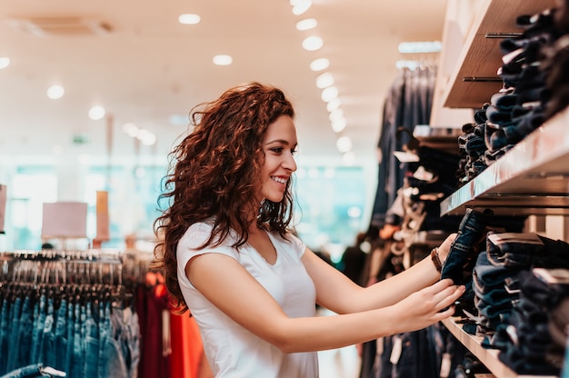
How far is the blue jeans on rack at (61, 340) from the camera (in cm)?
307.0
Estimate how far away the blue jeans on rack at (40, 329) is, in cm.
306.6
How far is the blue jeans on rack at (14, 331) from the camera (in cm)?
307.8
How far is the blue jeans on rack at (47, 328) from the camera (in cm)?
304.9
